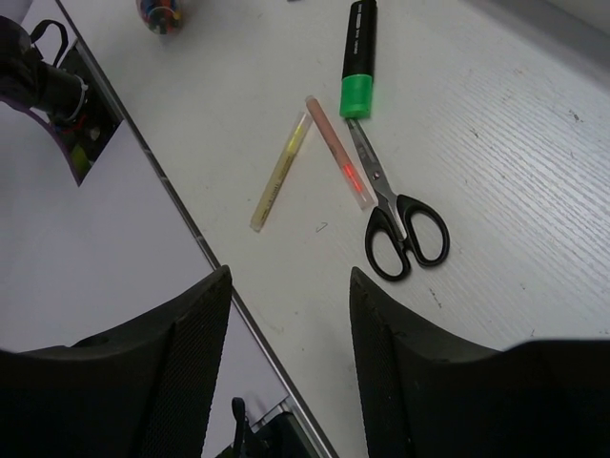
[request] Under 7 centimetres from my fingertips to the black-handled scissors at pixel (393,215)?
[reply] nope
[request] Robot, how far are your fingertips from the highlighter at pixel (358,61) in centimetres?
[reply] The highlighter at pixel (358,61) is located 23.8 centimetres from the end effector's fingertips.
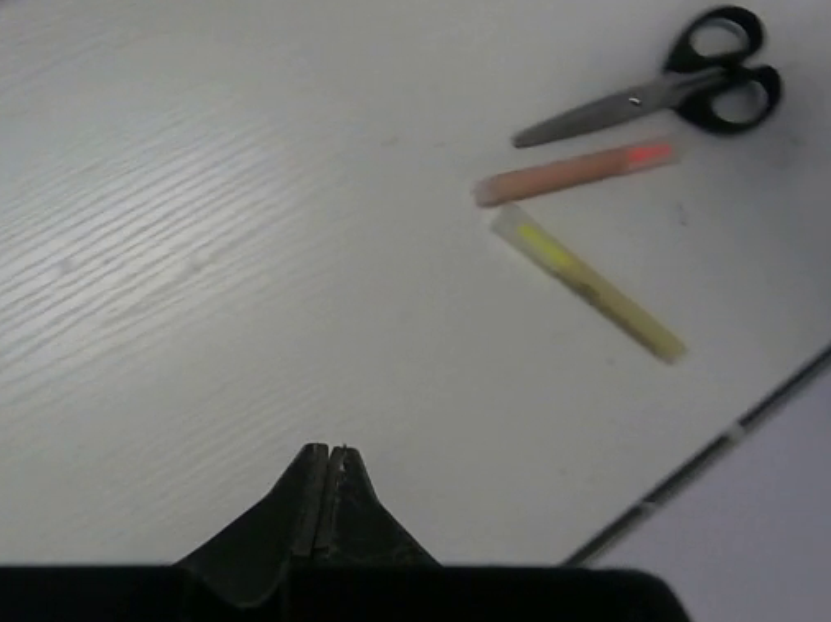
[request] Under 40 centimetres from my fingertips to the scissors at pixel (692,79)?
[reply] yep
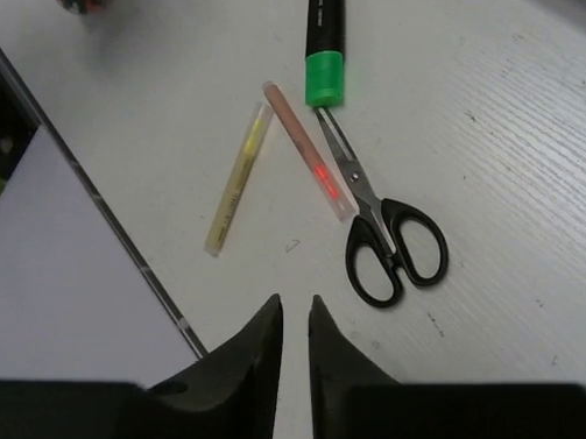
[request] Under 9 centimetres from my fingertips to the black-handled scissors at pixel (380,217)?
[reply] nope
